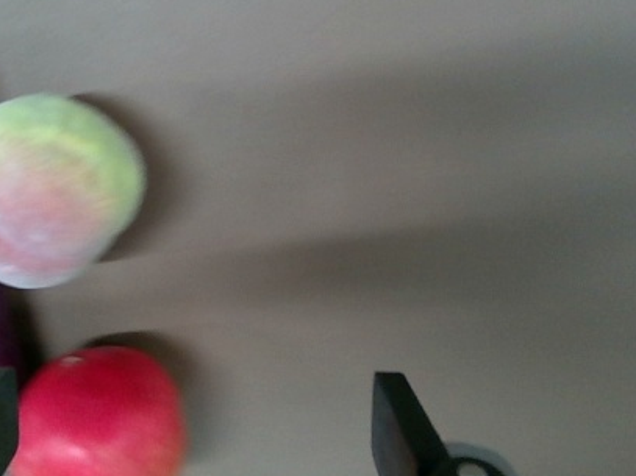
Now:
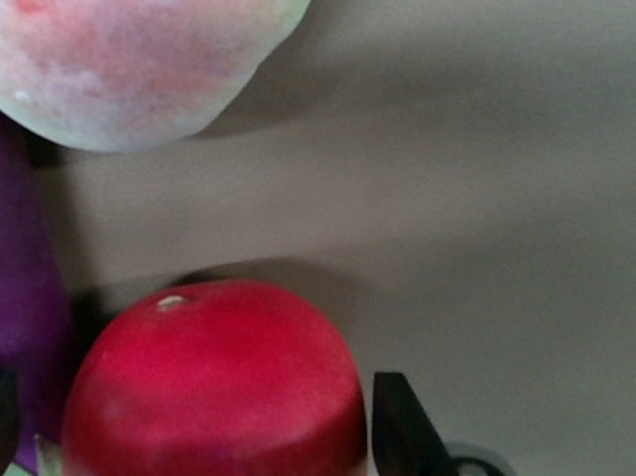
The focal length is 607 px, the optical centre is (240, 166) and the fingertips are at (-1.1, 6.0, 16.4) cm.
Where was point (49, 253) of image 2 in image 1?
[8, 328]
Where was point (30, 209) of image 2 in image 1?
out of view
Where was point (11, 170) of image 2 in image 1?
out of view
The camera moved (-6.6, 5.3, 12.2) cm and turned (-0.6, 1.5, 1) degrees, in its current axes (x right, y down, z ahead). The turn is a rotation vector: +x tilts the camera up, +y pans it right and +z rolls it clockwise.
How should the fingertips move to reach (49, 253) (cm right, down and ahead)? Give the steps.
Match in image 1: (8, 328)
Lens distortion: small
Without the rotation = (8, 328) rotated by (0.6, -1.5, -1) degrees = (-7, 327)
Shift in y = 327 - 253 = 74 px
Pixels from centre = 327 - 166 = 161 px
Depth = (focal length * move down - pixels from centre * move ahead) / shift = (607 * 5.3 - 161 * 12.2) / 74 = (3217.1 - 1964.2) / 74 = 1252.9 / 74 = 16.9 cm
Right of the camera = (x - centre x) * depth / focal length = (49 - 240) * 16.9 / 607 = -5.3 cm
Down from the camera = (y - centre y) * depth / focal length = (253 - 166) * 16.9 / 607 = 2.4 cm
From the fingertips = (right, down, depth) - fingertips = (-5.3, 2.4, 16.9) - (-1.1, 6.0, 16.4) = (-4.2, -3.6, 0.5) cm
Is that point where the fingertips would close? no
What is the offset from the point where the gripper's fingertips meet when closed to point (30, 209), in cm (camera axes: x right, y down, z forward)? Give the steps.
Match in image 1: out of view, so can't triangulate
Depth ~ 15.4 cm
Right of the camera = (x - centre x) * depth / focal length = (30 - 240) * 15.4 / 607 = -5.3 cm
Down from the camera = (y - centre y) * depth / focal length = (209 - 166) * 15.4 / 607 = 1.1 cm
From the fingertips = (right, down, depth) - fingertips = (-5.3, 1.1, 15.4) - (-1.1, 6.0, 16.4) = (-4.2, -4.9, -1.0) cm
Is that point where the fingertips would close? no
